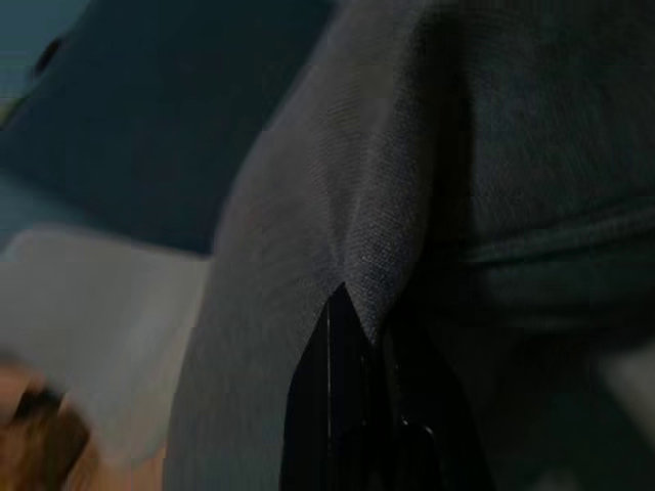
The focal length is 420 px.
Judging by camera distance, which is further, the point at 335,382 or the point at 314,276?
the point at 314,276

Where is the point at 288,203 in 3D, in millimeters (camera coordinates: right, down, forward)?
(-14, -13, 148)

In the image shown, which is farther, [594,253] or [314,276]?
[314,276]

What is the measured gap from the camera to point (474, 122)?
0.086 meters

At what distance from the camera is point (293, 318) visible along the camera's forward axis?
0.396 feet

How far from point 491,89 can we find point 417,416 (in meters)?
0.064

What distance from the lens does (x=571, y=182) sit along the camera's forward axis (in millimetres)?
80

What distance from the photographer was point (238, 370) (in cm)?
14.0

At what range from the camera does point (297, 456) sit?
0.215ft

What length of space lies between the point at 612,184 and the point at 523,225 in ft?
0.054

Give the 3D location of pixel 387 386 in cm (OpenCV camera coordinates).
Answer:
(1.0, 2.6, 7.3)

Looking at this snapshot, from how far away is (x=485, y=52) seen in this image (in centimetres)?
8.3

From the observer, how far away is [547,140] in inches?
3.18

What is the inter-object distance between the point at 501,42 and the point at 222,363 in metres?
0.128

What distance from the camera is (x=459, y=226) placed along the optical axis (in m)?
0.089

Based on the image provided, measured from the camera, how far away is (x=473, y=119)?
3.38 inches

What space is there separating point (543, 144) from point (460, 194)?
0.020 metres

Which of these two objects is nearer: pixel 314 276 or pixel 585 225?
pixel 585 225

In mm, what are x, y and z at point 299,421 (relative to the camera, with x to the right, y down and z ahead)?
(-6, 35, 81)

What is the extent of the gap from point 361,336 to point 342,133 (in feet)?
0.198

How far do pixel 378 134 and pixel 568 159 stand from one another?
38 millimetres
